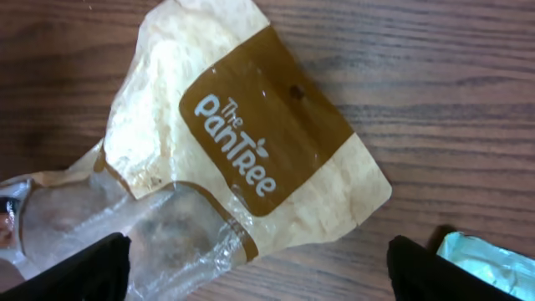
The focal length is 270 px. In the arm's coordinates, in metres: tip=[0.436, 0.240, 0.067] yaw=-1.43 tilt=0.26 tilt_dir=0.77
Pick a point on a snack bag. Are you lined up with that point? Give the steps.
Snack bag: pixel (229, 172)
Spot straight below the gripper: (278, 201)
Error right in the picture ≈ -0.023 m
Error up in the picture ≈ 0.015 m
Picture right, in the arm's axes = (cos(yaw), sin(yaw)) = (cos(-1.43), sin(-1.43)) = (0.140, -0.990)
Picture up, in the arm's axes = (-sin(yaw), cos(yaw)) = (0.990, 0.140)
Move = error right × picture right + error up × picture up = -0.023 × (0.140, -0.990) + 0.015 × (0.990, 0.140) = (0.012, 0.025) m
New position = tip + move = (0.436, 0.240) + (0.012, 0.025) = (0.448, 0.265) m
Length of the move = √(0.012² + 0.025²) = 0.028 m
Lined up (within 0.02 m)? 0.028 ≥ 0.02, so no
